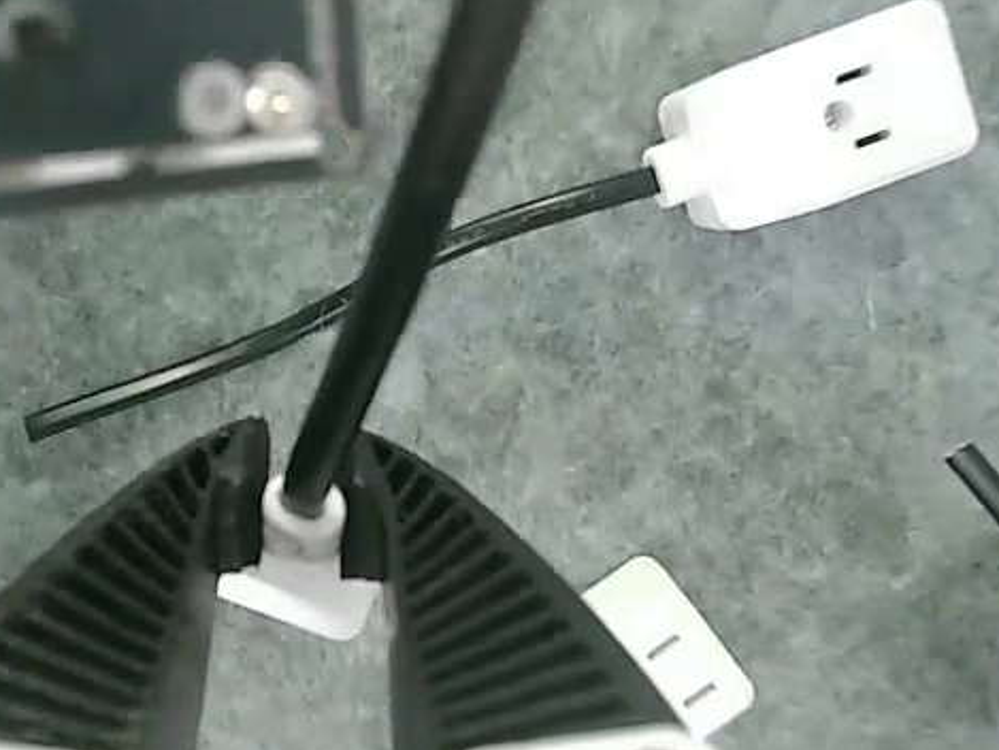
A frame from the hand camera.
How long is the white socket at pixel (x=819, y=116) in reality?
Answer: ~5.7 centimeters
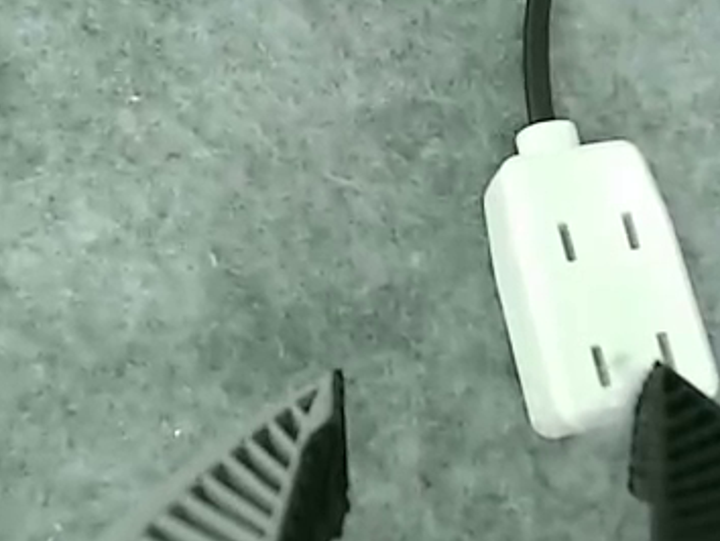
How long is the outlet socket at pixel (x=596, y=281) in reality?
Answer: ~5.5 centimeters
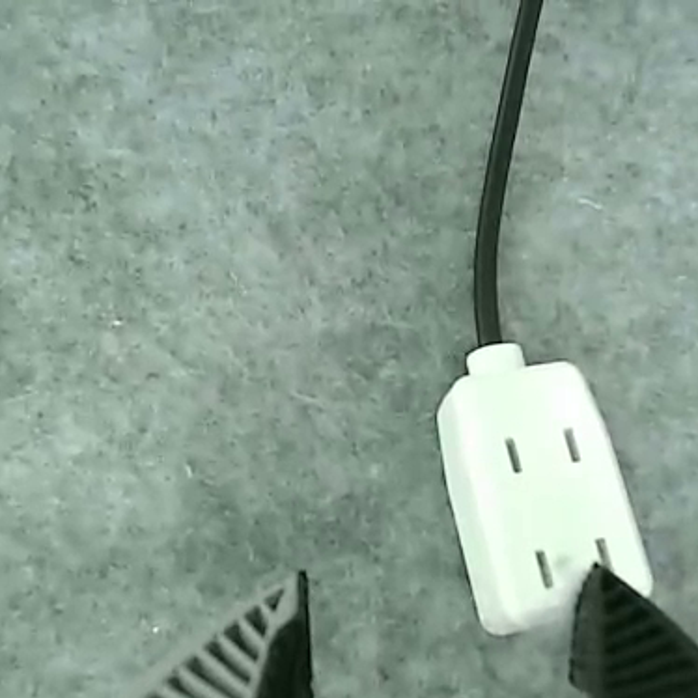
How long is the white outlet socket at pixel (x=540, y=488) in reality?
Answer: ~5.4 centimeters
